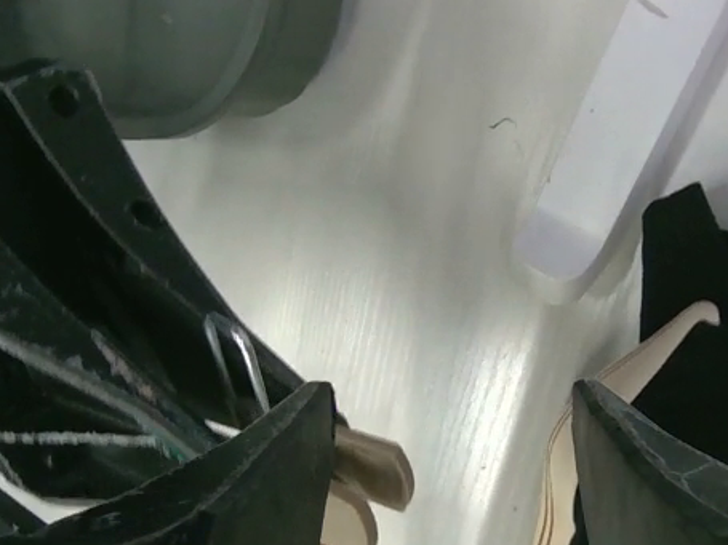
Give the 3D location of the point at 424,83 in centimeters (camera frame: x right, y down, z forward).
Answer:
(2.6, -7.6, 28.2)

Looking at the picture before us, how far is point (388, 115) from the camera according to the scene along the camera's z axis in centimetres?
29.4

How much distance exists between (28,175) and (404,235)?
5.70 inches

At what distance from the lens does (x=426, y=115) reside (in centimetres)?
28.2

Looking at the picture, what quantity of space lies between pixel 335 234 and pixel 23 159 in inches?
5.73

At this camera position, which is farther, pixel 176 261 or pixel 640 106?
pixel 640 106

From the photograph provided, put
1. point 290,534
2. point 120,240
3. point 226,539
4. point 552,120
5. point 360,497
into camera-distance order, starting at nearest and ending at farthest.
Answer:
point 226,539, point 290,534, point 360,497, point 120,240, point 552,120

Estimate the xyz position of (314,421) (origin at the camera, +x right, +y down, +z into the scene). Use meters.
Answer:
(-0.009, 0.027, 0.127)

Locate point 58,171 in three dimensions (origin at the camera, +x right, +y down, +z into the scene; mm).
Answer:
(-74, -24, 182)

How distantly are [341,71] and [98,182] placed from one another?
0.148m

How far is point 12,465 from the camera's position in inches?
7.42

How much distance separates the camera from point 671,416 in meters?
0.182

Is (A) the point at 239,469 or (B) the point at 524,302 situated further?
(B) the point at 524,302

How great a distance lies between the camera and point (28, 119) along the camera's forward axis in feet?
0.588

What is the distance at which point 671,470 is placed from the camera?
0.086 meters

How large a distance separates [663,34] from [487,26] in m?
0.075

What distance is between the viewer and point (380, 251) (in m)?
0.300

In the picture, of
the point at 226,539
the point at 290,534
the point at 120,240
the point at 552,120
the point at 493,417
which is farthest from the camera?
the point at 493,417

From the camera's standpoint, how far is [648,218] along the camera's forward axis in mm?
219

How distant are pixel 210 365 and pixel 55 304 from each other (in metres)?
0.040

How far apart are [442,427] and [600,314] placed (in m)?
0.085

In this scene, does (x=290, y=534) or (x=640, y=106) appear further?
(x=640, y=106)

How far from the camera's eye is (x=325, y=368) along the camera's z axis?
32.2 centimetres
